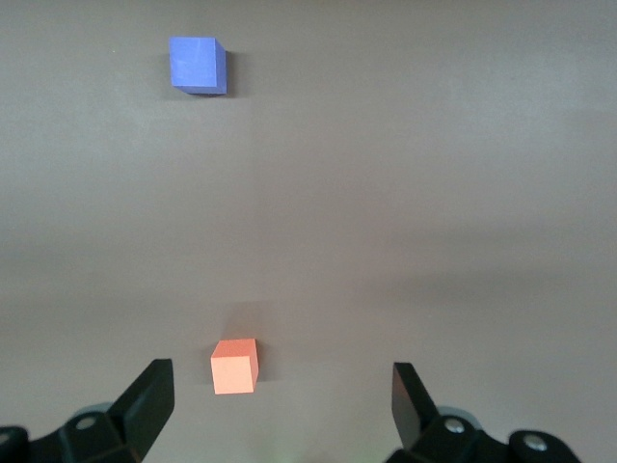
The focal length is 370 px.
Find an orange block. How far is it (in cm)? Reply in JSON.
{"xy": [234, 357], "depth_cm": 57.2}
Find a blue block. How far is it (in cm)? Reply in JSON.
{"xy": [196, 57], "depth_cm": 47.9}
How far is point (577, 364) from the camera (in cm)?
64.1
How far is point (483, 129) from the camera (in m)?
0.56
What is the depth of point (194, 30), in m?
0.53
